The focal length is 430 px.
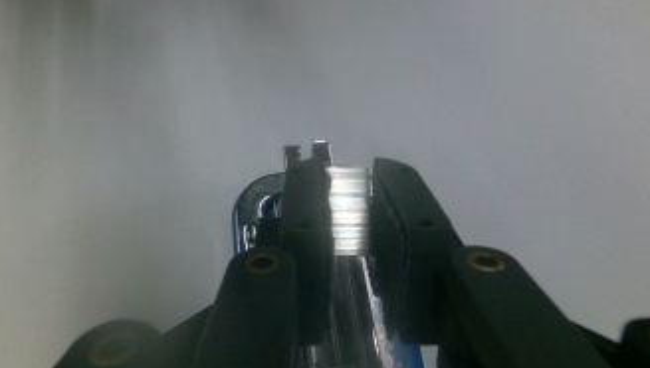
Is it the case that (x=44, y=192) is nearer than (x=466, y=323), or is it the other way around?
(x=466, y=323)

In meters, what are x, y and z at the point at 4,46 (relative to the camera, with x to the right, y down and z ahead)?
(-0.159, -0.069, 0.205)

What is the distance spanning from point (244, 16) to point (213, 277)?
5.31 inches

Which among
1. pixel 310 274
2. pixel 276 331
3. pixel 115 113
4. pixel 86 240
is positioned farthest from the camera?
pixel 115 113

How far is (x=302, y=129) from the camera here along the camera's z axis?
0.185m

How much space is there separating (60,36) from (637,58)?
28.2 cm

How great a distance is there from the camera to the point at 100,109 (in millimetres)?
188

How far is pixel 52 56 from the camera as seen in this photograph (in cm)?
20.2

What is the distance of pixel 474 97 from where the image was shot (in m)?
0.195

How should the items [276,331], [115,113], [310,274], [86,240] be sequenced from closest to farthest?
1. [276,331]
2. [310,274]
3. [86,240]
4. [115,113]

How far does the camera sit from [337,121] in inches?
7.38

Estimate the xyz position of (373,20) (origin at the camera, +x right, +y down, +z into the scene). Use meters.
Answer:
(0.025, -0.083, 0.216)

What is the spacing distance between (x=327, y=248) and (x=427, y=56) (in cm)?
15.6

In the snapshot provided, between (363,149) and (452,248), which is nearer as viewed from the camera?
(452,248)

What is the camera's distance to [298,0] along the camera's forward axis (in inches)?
8.76

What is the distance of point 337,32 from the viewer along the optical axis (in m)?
0.212

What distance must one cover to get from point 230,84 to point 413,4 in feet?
0.343

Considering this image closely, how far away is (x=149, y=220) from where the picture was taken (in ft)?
0.540

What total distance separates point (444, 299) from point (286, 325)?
0.094 feet

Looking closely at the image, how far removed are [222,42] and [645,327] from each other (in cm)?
19.7

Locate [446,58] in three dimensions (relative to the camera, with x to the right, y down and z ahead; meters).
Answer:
(0.058, -0.060, 0.205)

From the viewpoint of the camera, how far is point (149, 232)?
0.532ft
